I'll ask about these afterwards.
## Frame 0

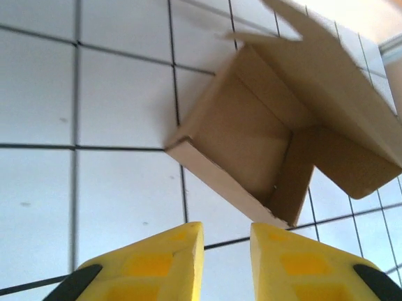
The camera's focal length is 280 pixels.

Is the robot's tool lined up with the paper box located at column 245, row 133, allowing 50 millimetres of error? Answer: No
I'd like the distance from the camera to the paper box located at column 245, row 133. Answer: Approximately 349 millimetres
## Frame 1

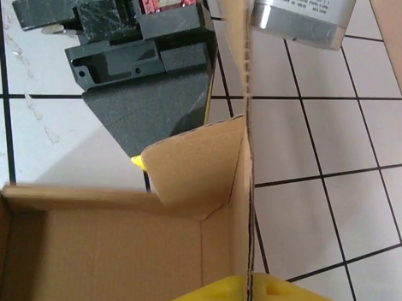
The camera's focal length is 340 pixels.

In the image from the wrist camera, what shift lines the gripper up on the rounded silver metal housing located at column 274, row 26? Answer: Right: 13 millimetres; up: 62 millimetres
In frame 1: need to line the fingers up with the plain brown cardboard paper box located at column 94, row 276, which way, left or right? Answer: Left
